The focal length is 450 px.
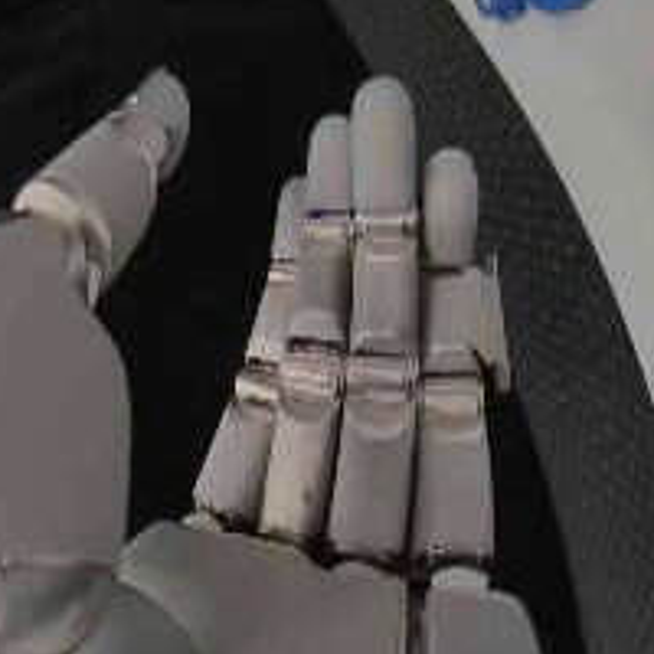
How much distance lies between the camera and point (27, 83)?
3.332 ft

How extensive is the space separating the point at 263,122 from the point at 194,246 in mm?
429

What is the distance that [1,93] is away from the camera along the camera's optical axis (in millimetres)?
996

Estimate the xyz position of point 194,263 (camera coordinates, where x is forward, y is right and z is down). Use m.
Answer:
(0.731, -0.223, -0.087)

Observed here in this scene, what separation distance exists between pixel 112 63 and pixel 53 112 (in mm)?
208

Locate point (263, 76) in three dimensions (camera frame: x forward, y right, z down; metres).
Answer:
(1.101, -0.146, -0.528)

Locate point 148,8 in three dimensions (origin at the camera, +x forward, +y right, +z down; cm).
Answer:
(114.3, -50.1, -79.1)

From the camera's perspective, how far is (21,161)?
936 millimetres

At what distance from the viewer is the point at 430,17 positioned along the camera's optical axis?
28.3 centimetres

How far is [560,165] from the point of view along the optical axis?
207 millimetres

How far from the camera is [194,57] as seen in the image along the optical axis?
1.10 meters

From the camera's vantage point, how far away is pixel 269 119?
1053 millimetres

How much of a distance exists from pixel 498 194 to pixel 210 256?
1.808ft

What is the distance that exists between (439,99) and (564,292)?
142 millimetres

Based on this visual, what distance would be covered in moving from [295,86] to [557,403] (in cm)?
101.3

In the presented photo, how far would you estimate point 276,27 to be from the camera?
1.16m

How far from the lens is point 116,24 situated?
1.11m
